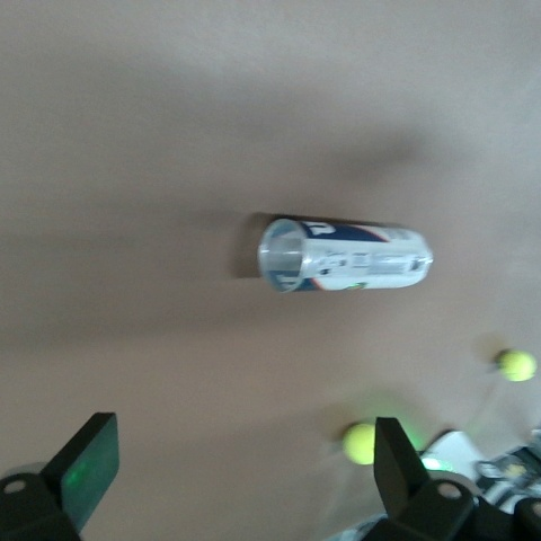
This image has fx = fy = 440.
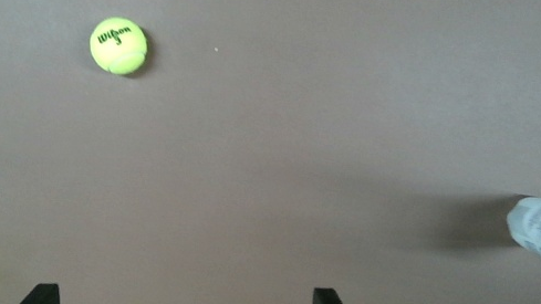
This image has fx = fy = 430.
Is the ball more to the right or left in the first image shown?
right
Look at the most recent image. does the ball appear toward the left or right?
left
